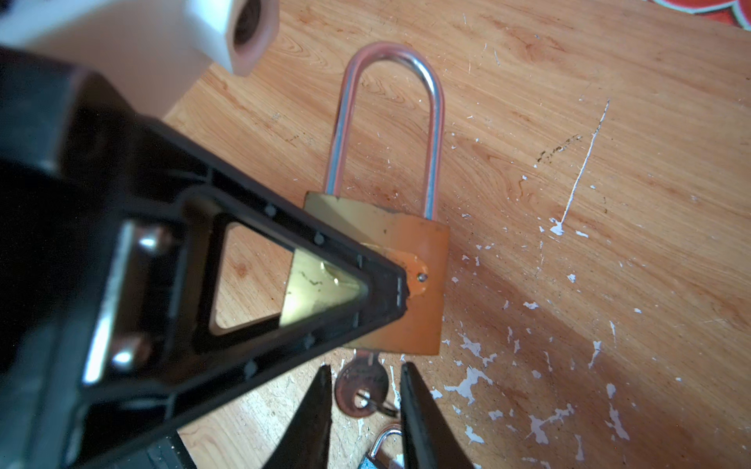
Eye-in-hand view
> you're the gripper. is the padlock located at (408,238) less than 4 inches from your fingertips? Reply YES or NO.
YES
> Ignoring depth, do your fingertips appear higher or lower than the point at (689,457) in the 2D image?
higher
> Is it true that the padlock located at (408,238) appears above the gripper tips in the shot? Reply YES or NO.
YES
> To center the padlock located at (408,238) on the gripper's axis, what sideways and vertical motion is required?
0.6 inches to the right / 1.6 inches up
